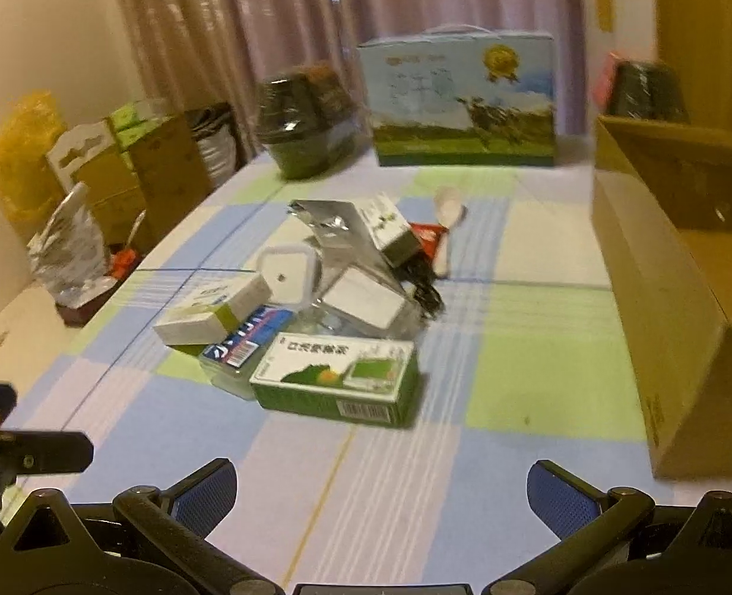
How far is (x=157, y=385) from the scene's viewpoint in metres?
0.37

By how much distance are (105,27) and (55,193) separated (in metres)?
0.90

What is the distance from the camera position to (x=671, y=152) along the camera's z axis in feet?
1.22

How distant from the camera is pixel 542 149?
22.46 inches

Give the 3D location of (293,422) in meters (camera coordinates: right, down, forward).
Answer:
(-0.053, 0.089, 0.309)

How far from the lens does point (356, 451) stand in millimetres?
280

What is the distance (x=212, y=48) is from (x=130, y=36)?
1.507 feet

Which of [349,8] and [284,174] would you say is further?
[349,8]

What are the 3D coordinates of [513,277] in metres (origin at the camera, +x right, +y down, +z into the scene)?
(0.137, -0.021, 0.402)

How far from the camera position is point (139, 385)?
0.38 metres

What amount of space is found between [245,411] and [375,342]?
0.377ft

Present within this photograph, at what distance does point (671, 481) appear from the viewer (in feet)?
0.69

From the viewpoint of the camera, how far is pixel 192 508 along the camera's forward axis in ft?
0.30

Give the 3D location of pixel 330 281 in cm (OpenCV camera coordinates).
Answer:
(-2.9, -1.4, 36.7)

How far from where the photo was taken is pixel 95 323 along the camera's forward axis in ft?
1.60

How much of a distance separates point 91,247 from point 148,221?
0.19 m

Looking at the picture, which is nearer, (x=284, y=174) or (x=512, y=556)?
(x=512, y=556)

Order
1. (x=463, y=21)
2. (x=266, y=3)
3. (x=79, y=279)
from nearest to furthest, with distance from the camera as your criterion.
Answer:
(x=79, y=279)
(x=463, y=21)
(x=266, y=3)

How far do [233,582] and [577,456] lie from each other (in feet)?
0.82

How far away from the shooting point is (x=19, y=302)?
1.30 metres

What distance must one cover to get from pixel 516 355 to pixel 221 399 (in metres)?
0.24

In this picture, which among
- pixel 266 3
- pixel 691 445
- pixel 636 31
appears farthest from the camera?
pixel 266 3

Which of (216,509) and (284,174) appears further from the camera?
(284,174)
